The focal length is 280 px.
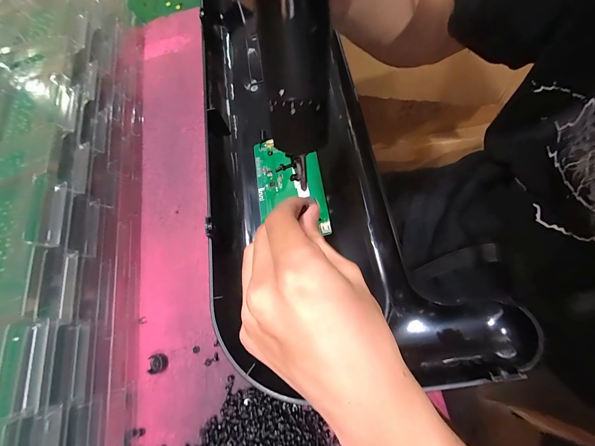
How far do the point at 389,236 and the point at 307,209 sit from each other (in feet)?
0.298

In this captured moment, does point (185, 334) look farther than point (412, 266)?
No

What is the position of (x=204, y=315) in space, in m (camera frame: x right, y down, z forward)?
(-0.079, 0.078, 0.239)

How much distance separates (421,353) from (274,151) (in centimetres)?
21.1

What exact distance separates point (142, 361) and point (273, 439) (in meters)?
0.124

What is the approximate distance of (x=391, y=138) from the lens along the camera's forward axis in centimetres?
84.7

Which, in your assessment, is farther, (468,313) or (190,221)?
(190,221)

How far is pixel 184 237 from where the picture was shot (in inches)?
10.64

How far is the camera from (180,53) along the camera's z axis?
361 millimetres

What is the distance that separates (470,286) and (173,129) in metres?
0.413

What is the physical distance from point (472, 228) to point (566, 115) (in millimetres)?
150

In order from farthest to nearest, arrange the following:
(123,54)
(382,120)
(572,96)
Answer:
(382,120) → (123,54) → (572,96)

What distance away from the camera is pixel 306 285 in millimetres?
125

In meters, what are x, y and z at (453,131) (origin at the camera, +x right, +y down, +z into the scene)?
(0.473, -0.277, 0.859)

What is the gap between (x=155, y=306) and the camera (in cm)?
25.0

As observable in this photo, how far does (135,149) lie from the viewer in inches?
12.27

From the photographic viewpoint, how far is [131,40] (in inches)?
14.62

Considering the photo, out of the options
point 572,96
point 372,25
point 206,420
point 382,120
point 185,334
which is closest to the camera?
point 372,25

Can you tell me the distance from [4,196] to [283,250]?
0.251m

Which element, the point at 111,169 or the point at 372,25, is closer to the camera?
the point at 372,25

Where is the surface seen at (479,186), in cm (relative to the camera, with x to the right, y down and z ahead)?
(24.1, -4.9, 37.6)

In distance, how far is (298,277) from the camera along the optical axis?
126 mm

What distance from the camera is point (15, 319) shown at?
185mm
